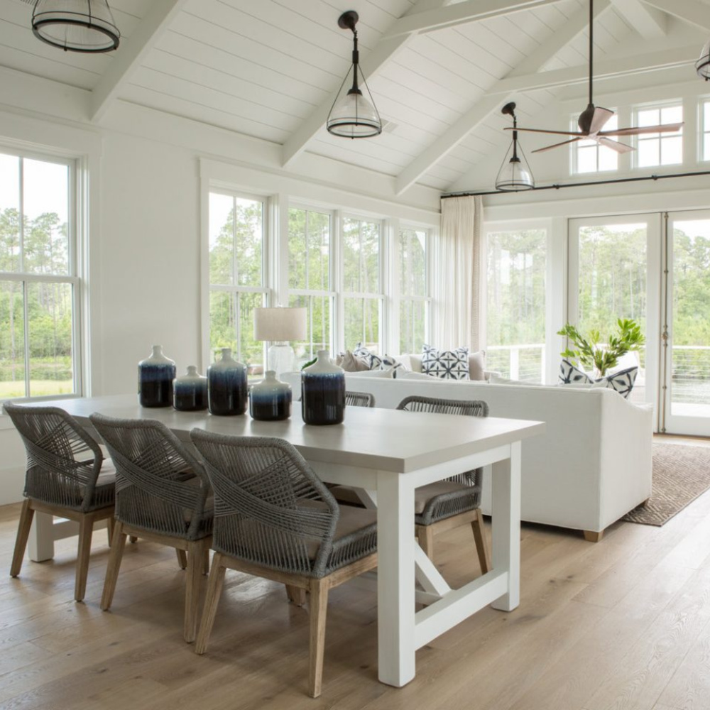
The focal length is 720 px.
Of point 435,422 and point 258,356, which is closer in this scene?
point 435,422

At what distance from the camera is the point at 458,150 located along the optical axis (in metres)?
8.05

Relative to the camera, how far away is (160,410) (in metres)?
3.35

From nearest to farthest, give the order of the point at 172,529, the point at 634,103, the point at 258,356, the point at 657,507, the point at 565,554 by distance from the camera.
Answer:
the point at 172,529 < the point at 565,554 < the point at 657,507 < the point at 258,356 < the point at 634,103

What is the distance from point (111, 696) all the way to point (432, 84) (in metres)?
5.81

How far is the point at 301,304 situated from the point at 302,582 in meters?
4.70

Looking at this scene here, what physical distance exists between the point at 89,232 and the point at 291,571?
11.0ft

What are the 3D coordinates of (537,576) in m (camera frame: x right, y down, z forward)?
(0.82, 1.00, 3.24)

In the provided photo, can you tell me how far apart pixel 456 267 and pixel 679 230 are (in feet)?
7.96

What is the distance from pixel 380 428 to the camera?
2.69 m

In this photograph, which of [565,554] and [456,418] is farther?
[565,554]

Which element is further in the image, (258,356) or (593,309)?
(593,309)

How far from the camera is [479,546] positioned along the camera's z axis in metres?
3.14

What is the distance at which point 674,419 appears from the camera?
7.55m

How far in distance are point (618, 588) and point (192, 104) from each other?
431 cm

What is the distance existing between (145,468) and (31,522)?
3.29ft

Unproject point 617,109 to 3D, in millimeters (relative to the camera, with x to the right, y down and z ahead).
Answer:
(2838, -2653, 7781)

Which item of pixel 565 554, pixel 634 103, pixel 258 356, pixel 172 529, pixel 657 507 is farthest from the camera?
pixel 634 103

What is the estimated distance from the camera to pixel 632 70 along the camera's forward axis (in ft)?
20.6

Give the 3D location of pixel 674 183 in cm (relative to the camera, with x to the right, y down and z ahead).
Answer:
(328, -176, 740)

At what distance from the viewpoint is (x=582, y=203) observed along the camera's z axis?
7871mm

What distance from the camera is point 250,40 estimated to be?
5020 mm

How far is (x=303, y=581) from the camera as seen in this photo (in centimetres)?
223
